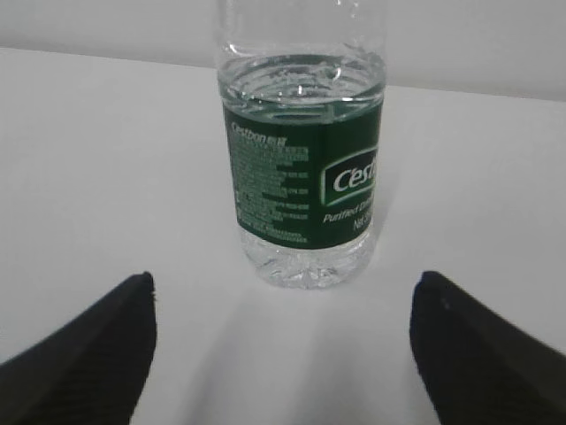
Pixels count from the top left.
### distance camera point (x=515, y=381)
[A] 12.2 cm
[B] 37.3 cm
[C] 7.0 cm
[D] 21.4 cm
[C]

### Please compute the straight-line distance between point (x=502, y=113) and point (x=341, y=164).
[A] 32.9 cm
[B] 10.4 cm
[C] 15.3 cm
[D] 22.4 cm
[D]

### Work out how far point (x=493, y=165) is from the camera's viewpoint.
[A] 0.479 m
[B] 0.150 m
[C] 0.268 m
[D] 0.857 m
[C]

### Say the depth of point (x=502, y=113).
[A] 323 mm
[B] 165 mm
[A]

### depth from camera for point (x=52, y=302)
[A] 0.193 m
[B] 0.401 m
[A]

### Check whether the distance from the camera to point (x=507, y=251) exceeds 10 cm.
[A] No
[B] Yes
[B]

